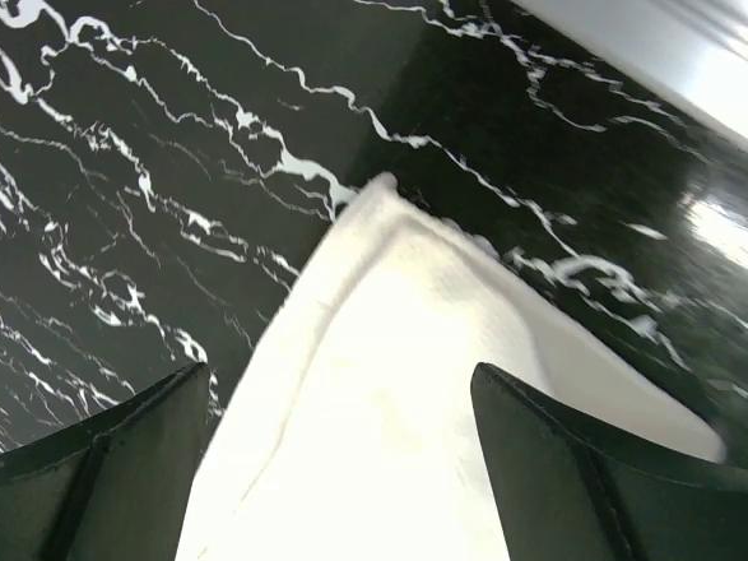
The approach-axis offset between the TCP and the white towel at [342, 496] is 3.0 centimeters.
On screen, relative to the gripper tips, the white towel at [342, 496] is lower.
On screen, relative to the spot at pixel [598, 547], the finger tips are higher.
